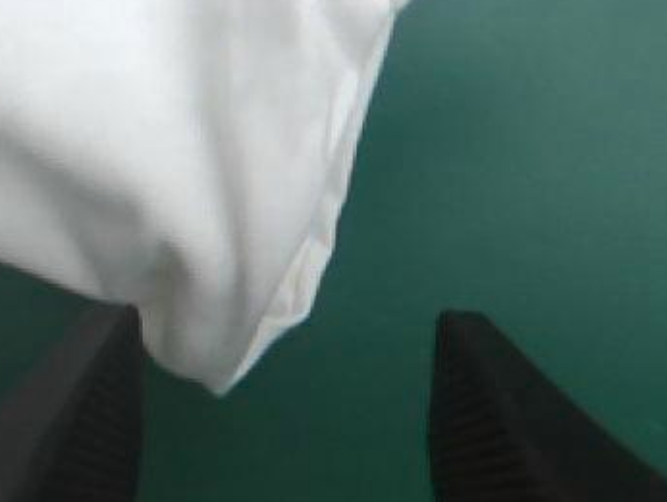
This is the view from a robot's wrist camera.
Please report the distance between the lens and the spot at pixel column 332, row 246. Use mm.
171
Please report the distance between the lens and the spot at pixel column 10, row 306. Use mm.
170
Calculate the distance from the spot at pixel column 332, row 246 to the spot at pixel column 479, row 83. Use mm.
38
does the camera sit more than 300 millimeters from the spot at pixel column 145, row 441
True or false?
false
